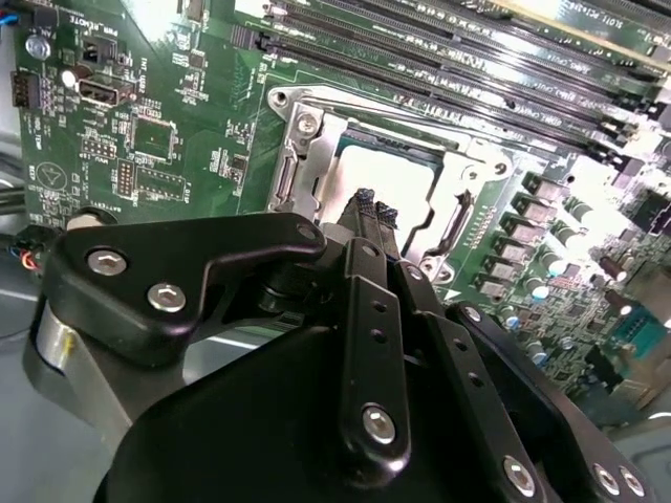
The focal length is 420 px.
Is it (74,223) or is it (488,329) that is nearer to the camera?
(488,329)

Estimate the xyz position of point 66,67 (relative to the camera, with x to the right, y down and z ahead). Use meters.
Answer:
(-0.099, -0.067, 0.152)

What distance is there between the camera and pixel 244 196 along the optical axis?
0.586 feet

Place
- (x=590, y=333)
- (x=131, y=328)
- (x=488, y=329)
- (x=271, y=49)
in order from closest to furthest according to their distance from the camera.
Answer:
(x=131, y=328), (x=488, y=329), (x=271, y=49), (x=590, y=333)

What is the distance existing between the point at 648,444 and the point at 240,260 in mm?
204

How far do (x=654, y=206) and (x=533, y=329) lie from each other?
0.264 feet

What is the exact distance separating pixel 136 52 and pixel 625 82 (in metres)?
0.18

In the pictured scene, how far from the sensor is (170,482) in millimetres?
50

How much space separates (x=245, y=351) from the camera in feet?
0.68

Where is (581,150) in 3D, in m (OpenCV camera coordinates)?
(0.100, -0.040, 0.167)

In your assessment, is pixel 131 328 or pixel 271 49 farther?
pixel 271 49

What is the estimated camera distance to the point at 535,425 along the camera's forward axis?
9.3cm

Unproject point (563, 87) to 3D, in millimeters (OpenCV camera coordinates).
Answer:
(86, -61, 155)

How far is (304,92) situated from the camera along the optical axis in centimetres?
15.5

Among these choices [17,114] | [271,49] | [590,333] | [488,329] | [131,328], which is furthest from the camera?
[590,333]

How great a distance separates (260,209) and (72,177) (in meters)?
0.08

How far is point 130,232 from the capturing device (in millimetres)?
81

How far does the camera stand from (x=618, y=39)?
0.485 ft

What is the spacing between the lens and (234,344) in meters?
0.21

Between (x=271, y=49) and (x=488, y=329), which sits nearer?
(x=488, y=329)

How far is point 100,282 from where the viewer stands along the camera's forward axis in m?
0.07

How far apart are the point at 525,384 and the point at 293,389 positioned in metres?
0.06

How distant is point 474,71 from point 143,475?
0.515ft
